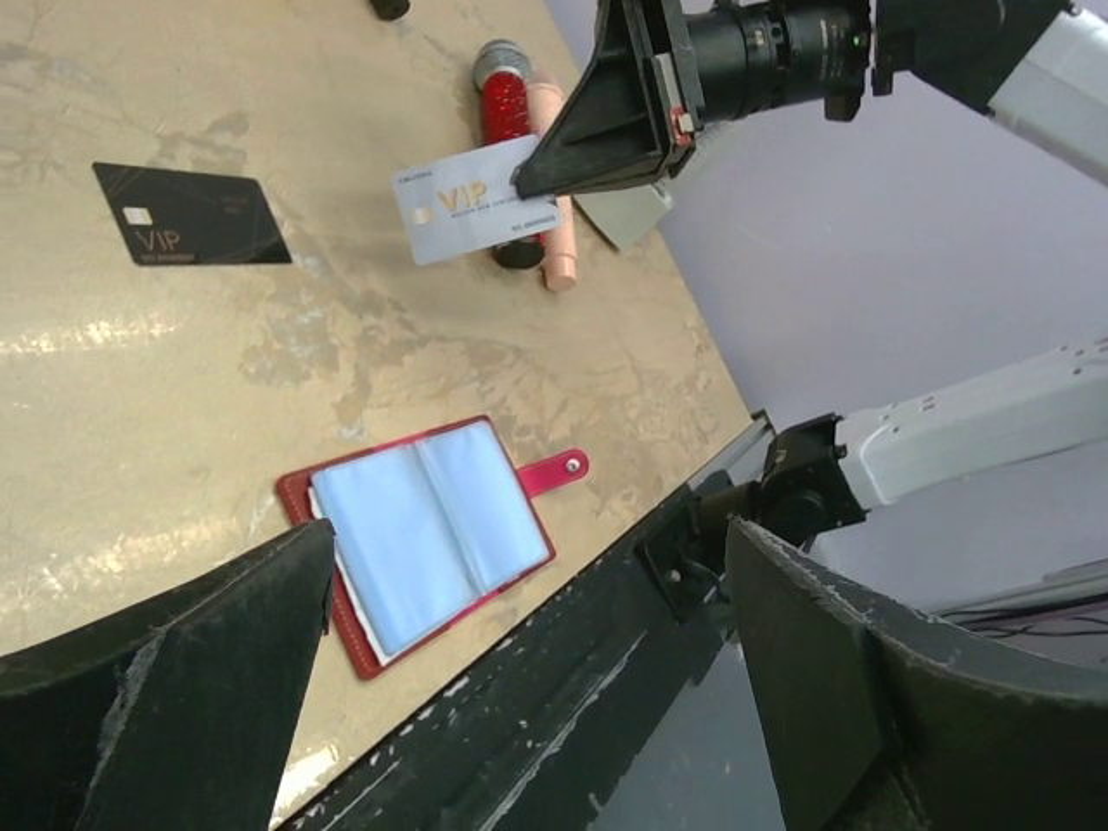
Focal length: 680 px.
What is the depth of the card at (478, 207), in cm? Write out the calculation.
Physical size ~ 5.2 cm
Edges: (463, 154), (489, 246)
Size in the image = sqrt((489 - 463)**2 + (246 - 154)**2) = 96 px
Depth = focal length * physical size / size in the image = 680 * 5.2 / 96 = 36.8 cm
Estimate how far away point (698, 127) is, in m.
0.35
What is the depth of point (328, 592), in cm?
14.4
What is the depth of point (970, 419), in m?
0.44
